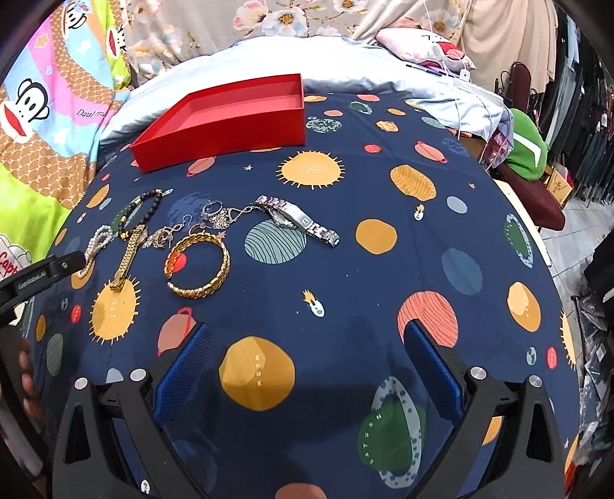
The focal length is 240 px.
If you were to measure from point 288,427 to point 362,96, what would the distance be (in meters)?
0.53

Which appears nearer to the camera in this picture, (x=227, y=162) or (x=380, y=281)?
(x=380, y=281)

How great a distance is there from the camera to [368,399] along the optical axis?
117mm

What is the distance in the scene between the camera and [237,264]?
17.6 centimetres

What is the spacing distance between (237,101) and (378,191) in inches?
15.03

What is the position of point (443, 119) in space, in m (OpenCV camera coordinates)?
(0.325, -0.334, 0.434)

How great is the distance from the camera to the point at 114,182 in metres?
0.28

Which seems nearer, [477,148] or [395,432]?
[395,432]

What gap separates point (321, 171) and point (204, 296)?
16.6cm

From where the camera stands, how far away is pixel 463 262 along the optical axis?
16.7cm

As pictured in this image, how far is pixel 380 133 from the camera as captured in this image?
0.947ft

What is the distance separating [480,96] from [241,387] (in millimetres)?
850

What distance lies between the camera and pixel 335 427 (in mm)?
109

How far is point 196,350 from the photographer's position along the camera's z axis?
0.306 ft

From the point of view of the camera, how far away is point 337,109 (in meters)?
0.34

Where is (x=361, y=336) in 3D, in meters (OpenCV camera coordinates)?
(0.033, 0.048, 0.140)

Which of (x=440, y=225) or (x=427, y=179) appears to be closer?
(x=440, y=225)
